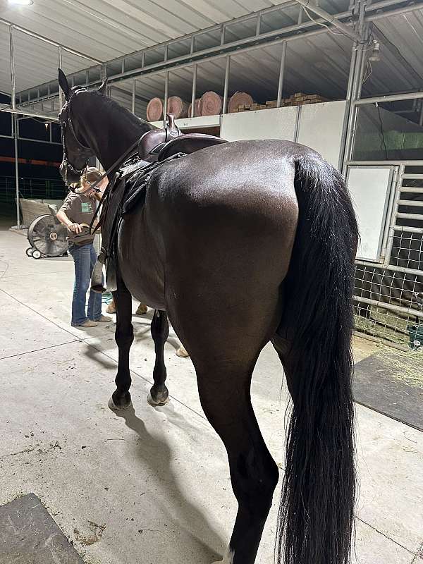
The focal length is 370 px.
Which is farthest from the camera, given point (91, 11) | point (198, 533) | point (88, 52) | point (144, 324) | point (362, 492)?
point (88, 52)

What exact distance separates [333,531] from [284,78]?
236 inches

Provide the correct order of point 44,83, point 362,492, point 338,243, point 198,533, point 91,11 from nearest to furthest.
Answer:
point 338,243, point 198,533, point 362,492, point 91,11, point 44,83

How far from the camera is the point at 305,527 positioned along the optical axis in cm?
111

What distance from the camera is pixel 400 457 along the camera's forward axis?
2.16m

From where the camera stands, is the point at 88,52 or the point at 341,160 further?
the point at 88,52

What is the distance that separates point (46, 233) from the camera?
278 inches

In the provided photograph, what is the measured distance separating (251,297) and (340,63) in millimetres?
5165

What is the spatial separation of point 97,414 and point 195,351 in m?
1.46

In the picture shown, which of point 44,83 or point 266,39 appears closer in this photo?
point 266,39

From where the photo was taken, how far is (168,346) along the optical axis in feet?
11.8

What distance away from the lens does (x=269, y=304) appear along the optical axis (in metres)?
1.17

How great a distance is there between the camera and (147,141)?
6.82 ft

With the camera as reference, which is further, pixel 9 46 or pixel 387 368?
pixel 9 46

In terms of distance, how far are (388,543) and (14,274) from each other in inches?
234

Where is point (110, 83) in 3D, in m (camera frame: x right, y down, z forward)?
(-1.91, -3.75, 7.02)

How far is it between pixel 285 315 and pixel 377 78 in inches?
231

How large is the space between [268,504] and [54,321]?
10.9 feet

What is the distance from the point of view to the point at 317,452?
1.10 meters

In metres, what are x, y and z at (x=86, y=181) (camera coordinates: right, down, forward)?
(-1.24, -1.00, 3.69)

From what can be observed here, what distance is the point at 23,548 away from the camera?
144 centimetres

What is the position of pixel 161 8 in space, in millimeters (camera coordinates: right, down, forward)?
(-620, -3370, 4566)

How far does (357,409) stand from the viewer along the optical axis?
266 centimetres
